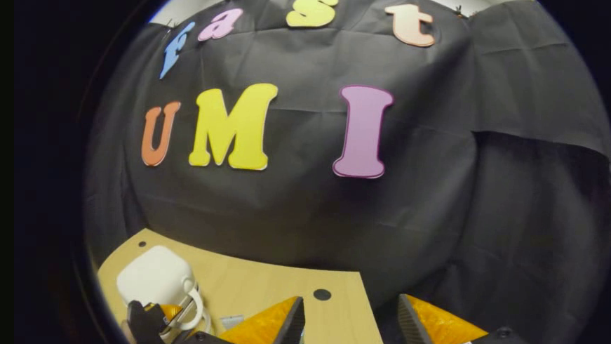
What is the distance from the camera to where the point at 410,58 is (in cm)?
66.0

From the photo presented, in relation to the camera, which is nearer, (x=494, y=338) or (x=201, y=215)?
(x=494, y=338)

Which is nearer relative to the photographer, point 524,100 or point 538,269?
point 538,269

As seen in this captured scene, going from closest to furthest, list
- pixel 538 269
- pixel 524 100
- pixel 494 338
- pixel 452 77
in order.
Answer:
pixel 494 338, pixel 538 269, pixel 524 100, pixel 452 77

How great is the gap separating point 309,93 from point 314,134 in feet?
0.516

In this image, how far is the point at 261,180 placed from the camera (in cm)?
72.2

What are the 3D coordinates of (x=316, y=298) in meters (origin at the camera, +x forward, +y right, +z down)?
(0.574, 0.019, 0.408)

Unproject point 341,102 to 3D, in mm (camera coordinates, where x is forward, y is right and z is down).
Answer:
(681, 103, -246)

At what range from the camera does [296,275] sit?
69.7 cm

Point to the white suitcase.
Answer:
(155, 276)

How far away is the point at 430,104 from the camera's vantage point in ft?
2.244

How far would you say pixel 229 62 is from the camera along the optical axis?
741 millimetres

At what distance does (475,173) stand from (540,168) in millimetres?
278

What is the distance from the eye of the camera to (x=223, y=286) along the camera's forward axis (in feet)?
1.933

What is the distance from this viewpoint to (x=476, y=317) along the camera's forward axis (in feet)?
1.682

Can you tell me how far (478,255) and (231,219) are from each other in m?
0.909

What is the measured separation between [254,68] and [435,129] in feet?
2.174

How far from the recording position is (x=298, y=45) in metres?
0.702
